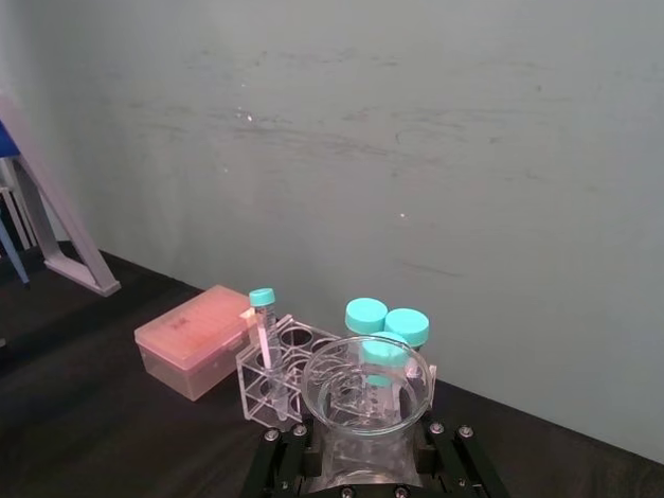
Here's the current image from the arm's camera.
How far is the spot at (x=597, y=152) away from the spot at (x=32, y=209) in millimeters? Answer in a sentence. The distance is about 793 mm.
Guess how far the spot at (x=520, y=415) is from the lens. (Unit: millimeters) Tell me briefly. 384 mm, roughly.
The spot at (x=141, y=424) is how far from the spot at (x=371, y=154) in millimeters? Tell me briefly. Just about 505 mm.
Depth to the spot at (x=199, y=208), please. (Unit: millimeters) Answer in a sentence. I'd estimate 992 mm.
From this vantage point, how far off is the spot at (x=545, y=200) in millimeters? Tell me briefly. Roughly 576 mm from the viewpoint.
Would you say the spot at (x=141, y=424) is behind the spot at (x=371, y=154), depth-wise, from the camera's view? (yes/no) no
